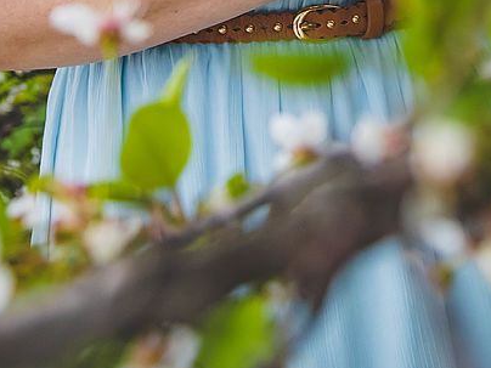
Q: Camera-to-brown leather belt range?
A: about 71.4 centimetres
